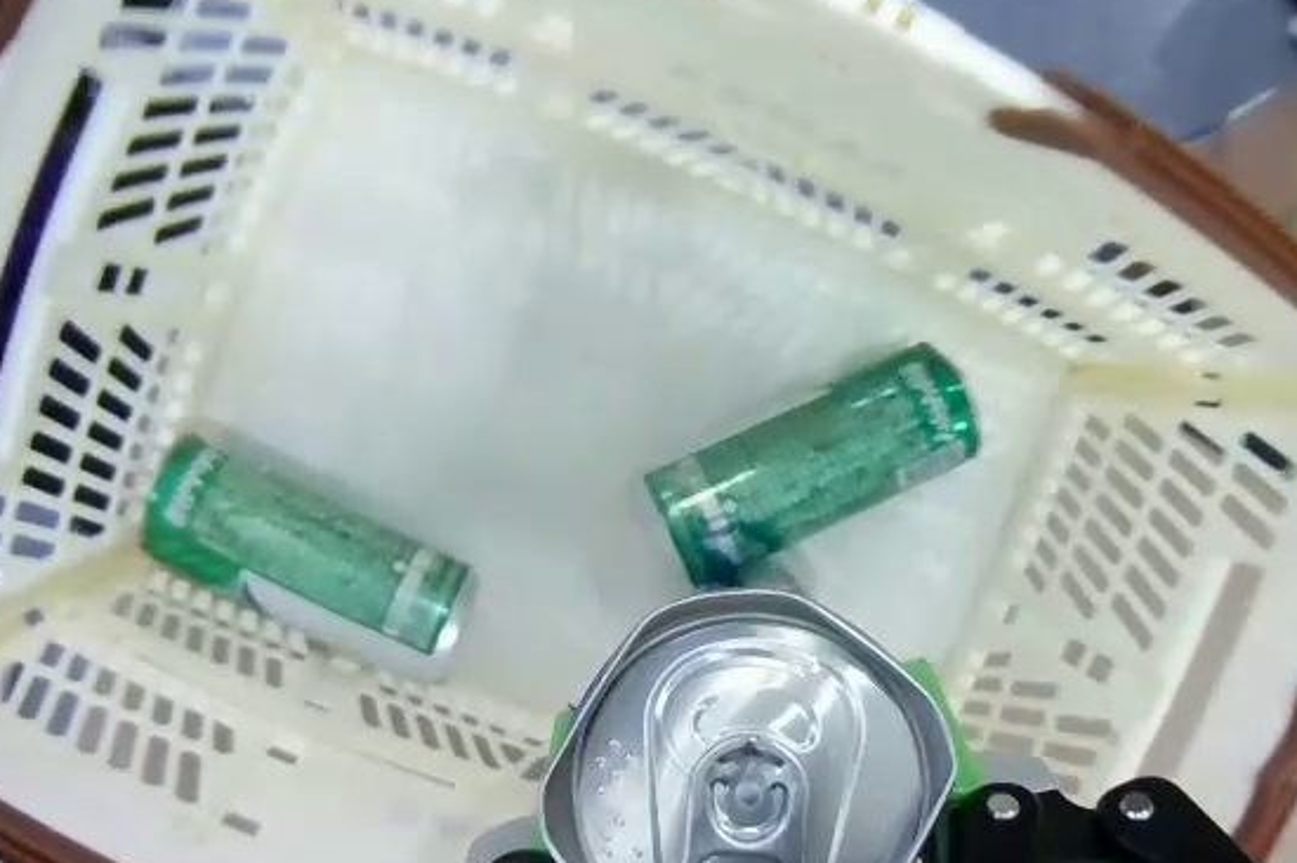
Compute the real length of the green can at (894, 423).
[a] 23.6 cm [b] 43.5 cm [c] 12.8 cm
[c] 12.8 cm
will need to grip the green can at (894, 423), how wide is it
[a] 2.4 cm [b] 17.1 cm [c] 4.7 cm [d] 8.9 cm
[c] 4.7 cm
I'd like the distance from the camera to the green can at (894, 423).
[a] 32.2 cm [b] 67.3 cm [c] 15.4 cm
[a] 32.2 cm
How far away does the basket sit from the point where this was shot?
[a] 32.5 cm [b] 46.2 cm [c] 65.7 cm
[a] 32.5 cm
